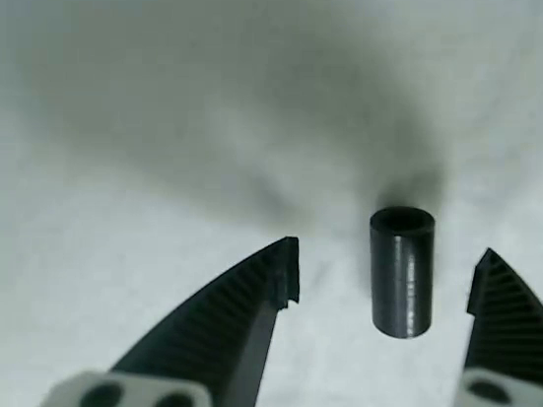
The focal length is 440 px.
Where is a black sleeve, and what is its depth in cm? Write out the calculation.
Location: (402, 271)
Edge pixels: (402, 206), (402, 338)
Apparent size = 338 - 206 = 132 px
Real size ~ 4.2 cm
Depth = focal length * real size / apparent size = 440 * 4.2 / 132 = 14.0 cm
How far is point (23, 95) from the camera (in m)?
0.117
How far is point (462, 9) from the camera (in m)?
0.125
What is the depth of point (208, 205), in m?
0.136
